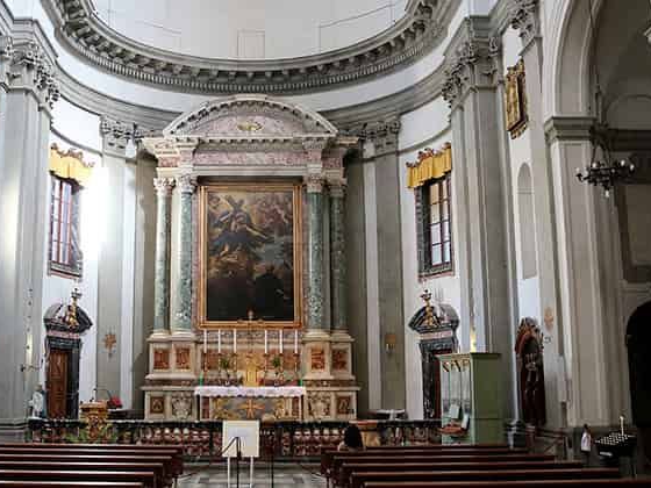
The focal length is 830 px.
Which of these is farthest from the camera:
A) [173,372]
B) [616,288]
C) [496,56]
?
[173,372]

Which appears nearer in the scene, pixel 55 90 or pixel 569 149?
pixel 569 149

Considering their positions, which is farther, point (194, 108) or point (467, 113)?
point (194, 108)

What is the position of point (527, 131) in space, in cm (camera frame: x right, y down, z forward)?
(379, -212, 1612)

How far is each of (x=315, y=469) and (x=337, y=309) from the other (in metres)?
6.91

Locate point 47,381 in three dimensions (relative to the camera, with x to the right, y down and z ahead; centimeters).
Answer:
(-645, 320, 1875)

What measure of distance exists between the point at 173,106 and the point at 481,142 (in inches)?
392

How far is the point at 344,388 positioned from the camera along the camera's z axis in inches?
847

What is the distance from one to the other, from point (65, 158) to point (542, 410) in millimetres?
12580

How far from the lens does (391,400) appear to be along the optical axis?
21.8m

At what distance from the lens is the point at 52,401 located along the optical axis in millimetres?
19158

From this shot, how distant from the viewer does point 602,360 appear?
13.7m

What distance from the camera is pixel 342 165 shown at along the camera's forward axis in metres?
22.9

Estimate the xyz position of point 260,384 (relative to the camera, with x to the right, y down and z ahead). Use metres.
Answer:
(-1.67, 3.62, 21.36)

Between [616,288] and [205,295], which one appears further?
[205,295]

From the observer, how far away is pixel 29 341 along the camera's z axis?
56.0 feet

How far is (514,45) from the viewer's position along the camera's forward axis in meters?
16.7

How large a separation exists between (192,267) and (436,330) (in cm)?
657

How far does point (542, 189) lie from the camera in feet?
48.8

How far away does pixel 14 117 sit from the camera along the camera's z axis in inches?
683

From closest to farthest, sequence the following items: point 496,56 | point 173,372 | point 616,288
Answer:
1. point 616,288
2. point 496,56
3. point 173,372

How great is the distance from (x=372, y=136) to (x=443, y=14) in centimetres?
430

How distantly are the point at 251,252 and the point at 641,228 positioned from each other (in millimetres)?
10551
